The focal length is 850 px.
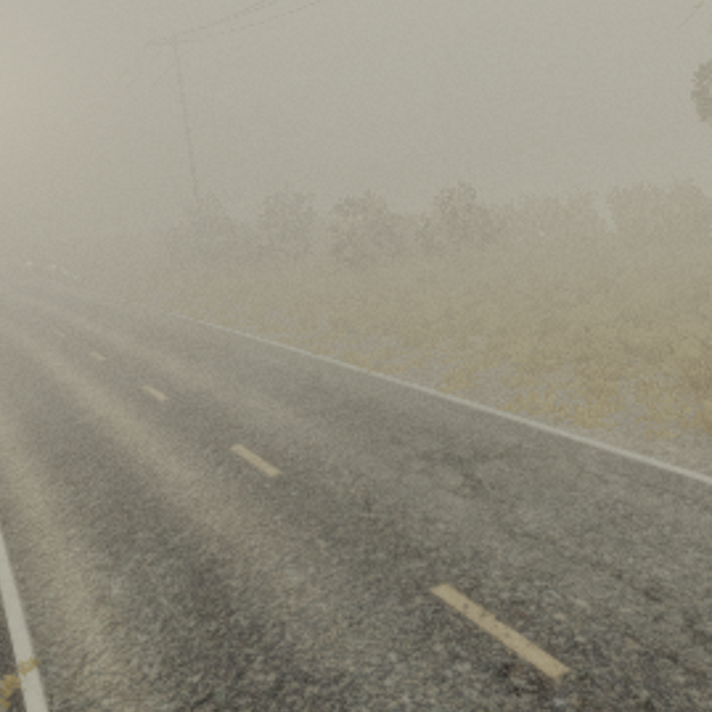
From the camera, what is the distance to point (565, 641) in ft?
25.4

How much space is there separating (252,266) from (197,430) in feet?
75.2

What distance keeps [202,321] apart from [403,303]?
6.74 metres

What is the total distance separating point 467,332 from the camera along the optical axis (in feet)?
60.0

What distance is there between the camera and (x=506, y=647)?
7.80 meters

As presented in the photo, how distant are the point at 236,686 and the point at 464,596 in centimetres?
220

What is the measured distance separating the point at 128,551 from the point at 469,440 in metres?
4.83

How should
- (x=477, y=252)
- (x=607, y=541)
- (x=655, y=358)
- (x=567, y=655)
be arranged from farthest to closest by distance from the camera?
(x=477, y=252) > (x=655, y=358) > (x=607, y=541) > (x=567, y=655)

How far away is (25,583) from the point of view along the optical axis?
1085cm

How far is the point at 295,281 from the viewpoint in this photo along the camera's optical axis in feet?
101

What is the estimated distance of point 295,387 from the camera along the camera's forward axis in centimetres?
1692

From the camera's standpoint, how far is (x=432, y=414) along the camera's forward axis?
14.1 metres

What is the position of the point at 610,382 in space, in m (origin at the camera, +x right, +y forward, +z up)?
(4.19, 14.76, -0.29)

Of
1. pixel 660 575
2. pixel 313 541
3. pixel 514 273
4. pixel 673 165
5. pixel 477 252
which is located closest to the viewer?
pixel 660 575

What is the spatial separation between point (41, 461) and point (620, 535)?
10093mm

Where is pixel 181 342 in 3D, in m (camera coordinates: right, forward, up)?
(-4.80, 23.43, 0.51)

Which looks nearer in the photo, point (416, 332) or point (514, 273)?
point (416, 332)

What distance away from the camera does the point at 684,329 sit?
15960 millimetres

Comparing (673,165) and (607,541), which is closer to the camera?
(607,541)

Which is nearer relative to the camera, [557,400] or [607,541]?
[607,541]
